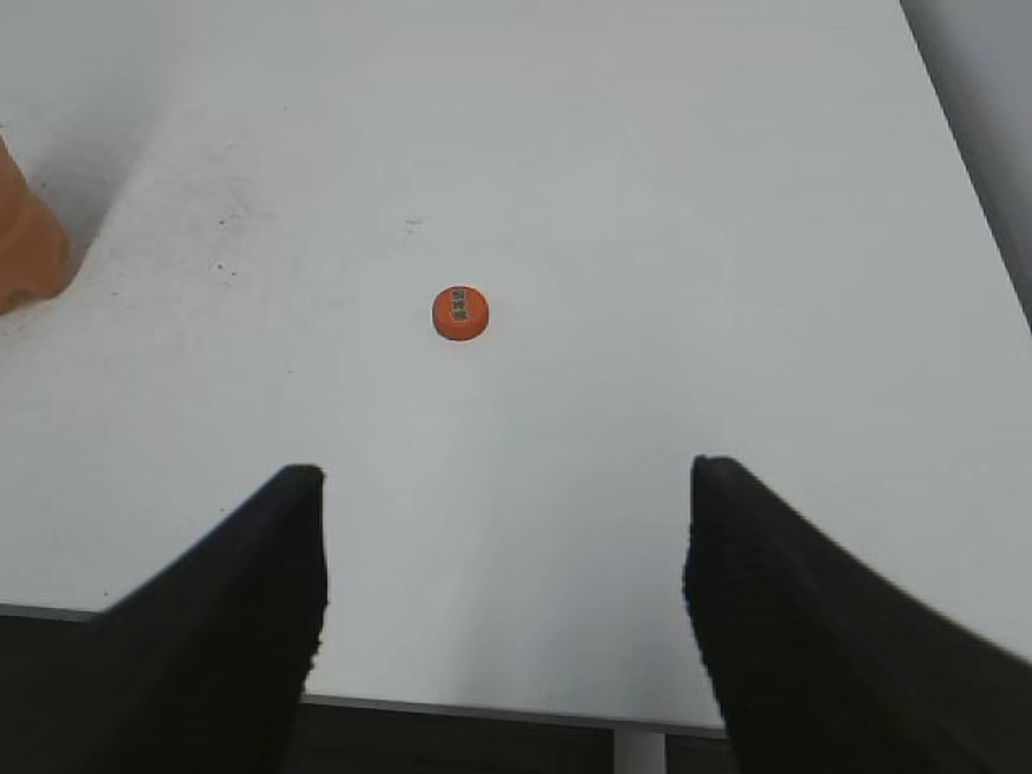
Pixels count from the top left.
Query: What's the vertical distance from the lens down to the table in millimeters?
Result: 328 mm
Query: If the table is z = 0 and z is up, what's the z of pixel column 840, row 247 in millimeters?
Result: 0 mm
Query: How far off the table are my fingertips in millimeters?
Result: 215 mm
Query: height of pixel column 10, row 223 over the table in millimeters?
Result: 50 mm
